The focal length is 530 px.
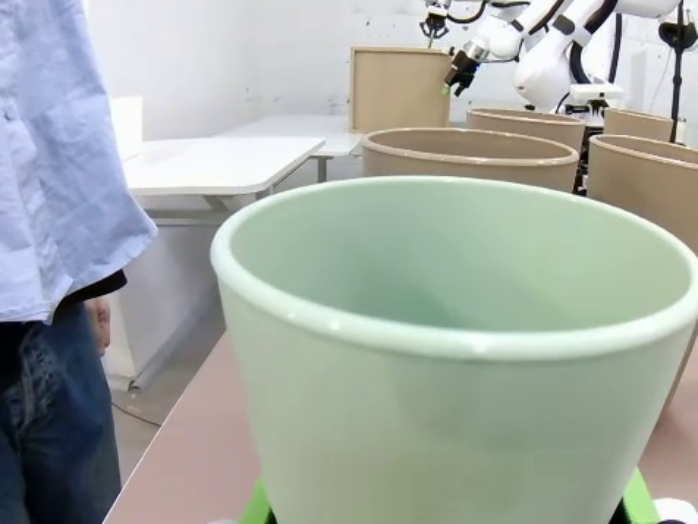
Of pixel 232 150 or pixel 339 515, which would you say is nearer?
pixel 339 515

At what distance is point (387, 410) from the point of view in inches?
2.34

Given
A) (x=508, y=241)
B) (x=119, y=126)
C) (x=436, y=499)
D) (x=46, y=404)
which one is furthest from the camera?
(x=119, y=126)

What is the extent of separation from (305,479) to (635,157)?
0.216m

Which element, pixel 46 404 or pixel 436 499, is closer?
pixel 436 499

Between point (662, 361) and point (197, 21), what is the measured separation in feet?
8.292

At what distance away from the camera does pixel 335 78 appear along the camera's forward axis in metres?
3.168

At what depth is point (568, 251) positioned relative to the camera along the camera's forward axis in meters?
0.109

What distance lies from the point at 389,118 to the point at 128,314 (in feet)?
4.095

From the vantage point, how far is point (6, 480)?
0.383 meters

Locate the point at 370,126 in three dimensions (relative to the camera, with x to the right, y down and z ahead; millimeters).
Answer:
(80, -541, 2085)

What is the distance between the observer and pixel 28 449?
439 millimetres

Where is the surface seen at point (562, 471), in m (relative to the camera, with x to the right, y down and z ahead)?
(0.028, 0.028, 0.063)

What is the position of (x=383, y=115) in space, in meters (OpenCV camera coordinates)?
(0.130, -0.583, 2.057)

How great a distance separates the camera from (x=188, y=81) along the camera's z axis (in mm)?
2211

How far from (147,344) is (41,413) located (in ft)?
5.407

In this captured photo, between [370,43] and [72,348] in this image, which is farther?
[370,43]

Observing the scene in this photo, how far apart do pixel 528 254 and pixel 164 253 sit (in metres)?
2.154

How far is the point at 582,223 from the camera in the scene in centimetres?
10.5

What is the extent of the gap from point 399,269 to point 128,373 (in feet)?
6.590

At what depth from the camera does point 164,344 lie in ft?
6.927

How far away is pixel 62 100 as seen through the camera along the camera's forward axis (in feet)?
1.252

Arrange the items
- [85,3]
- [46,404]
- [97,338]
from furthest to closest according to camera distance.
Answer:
[85,3]
[97,338]
[46,404]
